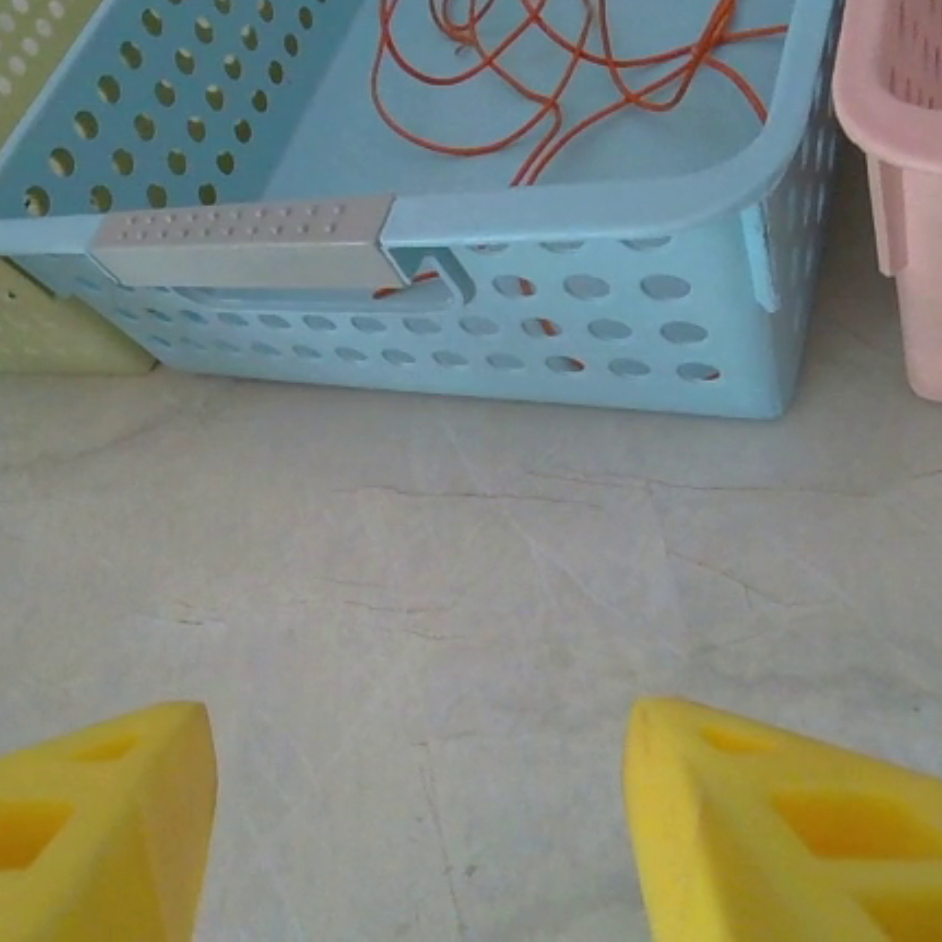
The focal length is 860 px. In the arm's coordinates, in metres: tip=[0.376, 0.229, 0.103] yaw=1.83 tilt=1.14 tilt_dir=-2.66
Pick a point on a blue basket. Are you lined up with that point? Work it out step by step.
Blue basket: at (589, 331)
Spot straight below the gripper: (621, 864)
Gap right in the picture ~ 0.018 m (measured in the arm's xy plane; from this camera angle, the point appears left of the landing spot)
Gap up in the picture ~ 0.089 m
Picture right, in the arm's axes = (cos(yaw), sin(yaw)) = (cos(1.83), sin(1.83)) = (-0.256, 0.967)
Picture up, in the arm's axes = (-sin(yaw), cos(yaw)) = (-0.967, -0.256)
Move = gap right * picture right + gap up * picture up = 0.018 * (-0.256, 0.967) + 0.089 * (-0.967, -0.256) = (-0.091, -0.005) m
Goal = tip + move = (0.376, 0.229) + (-0.091, -0.005) = (0.285, 0.224) m
Length of the move = sqrt((-0.091)**2 + (-0.005)**2) = 0.091 m
Lined up (within 0.02 m)? 0.091 >= 0.02, so no
